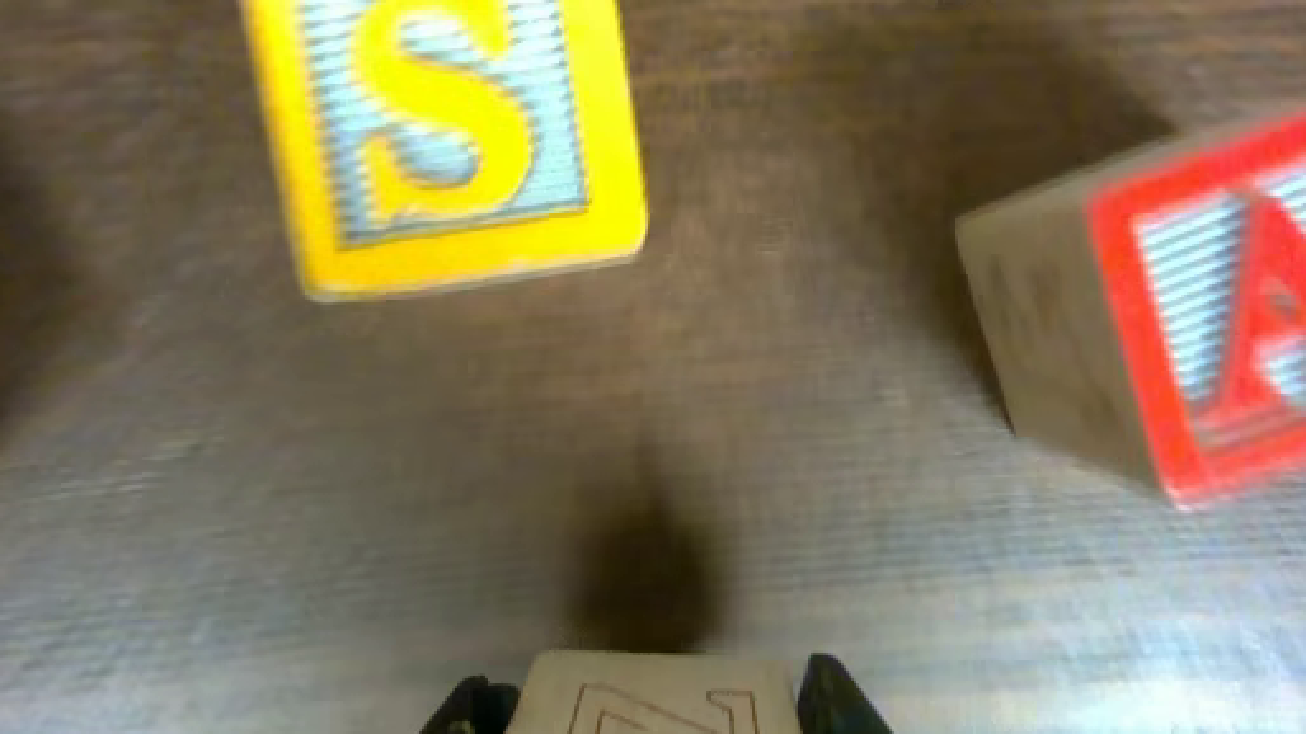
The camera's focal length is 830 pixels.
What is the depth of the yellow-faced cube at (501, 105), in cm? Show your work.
Actual span ≈ 3.2 cm
Endpoints: (270, 140), (629, 87)
Span in the image = √((629 − 270)² + (140 − 87)²) = 363 px
Depth = focal length × actual span ÷ span in the image = 830 × 3.2 ÷ 363 = 7.3 cm
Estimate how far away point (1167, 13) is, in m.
0.098
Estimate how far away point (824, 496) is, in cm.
10.8
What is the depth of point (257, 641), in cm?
11.2
